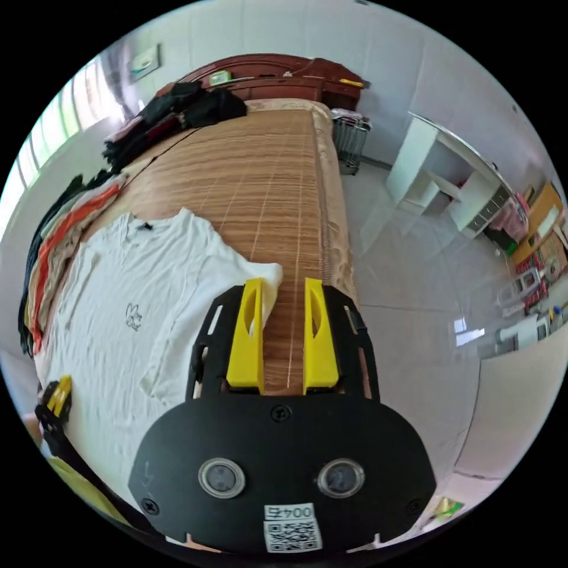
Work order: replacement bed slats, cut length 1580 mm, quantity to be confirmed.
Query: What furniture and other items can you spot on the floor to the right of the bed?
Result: There is a white desk with drawers, a wire basket, a cardboard box and some assorted clutter.
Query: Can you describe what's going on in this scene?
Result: This is a fisheye view of a bedroom, seen from just behind a black gripper with yellow fingertips. The gripper is over a bed where clothes are laid out and piled up. Beyond the bed there is a shiny tiled floor with some furniture and assorted belongings along the wall.
Query: what depth is the spot at pixel (178, 184) at
Reply in plain English.
Result: Somewhere near 13.6 inches.
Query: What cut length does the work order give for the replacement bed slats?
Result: The work order gives a cut length of 1580 mm.
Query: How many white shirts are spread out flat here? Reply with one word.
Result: One
